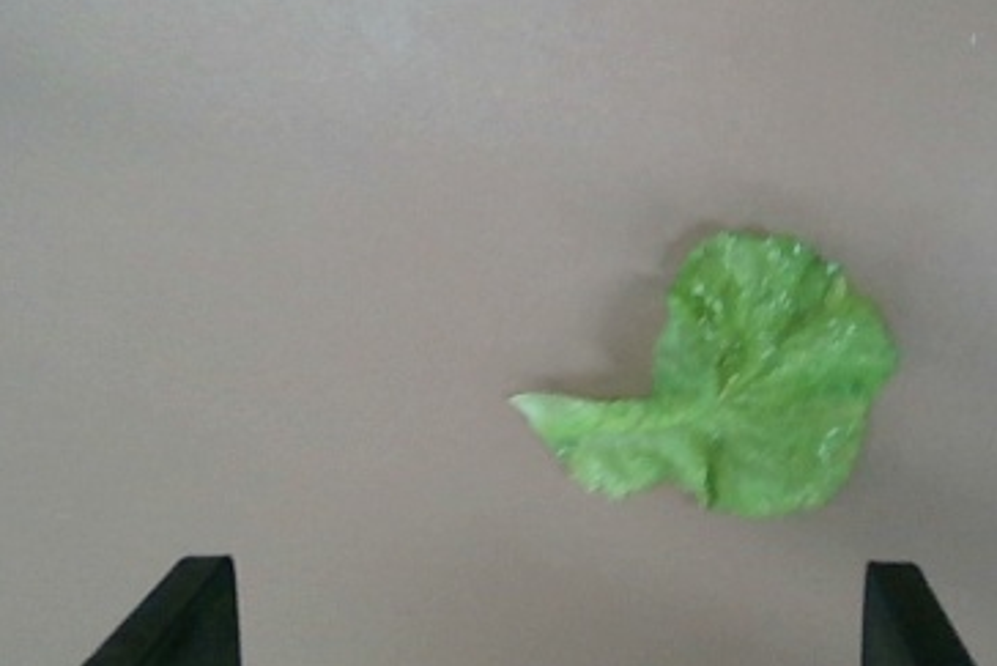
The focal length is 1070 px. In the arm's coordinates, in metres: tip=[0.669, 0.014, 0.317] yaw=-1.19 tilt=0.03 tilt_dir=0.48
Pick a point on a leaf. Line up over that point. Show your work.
Leaf: pixel (776, 357)
Where the gripper would land: (597, 314)
Offset right in the picture ≈ 0.080 m
Offset up in the picture ≈ -0.020 m
Picture right, in the arm's axes = (cos(yaw), sin(yaw)) = (cos(-1.19), sin(-1.19)) = (0.372, -0.928)
Picture up, in the arm's axes = (-sin(yaw), cos(yaw)) = (0.928, 0.372)
Move = offset right · picture right + offset up · picture up = 0.080 · (0.372, -0.928) + (-0.020) · (0.928, 0.372) = (0.011, -0.082) m
Target = tip + move = (0.669, 0.014) + (0.011, -0.082) = (0.680, -0.068) m
Length of the move = √(0.011² + (-0.082)²) = 0.083 m
Lined up to begin with (within 0.02 m)? 0.083 ≥ 0.02, so no
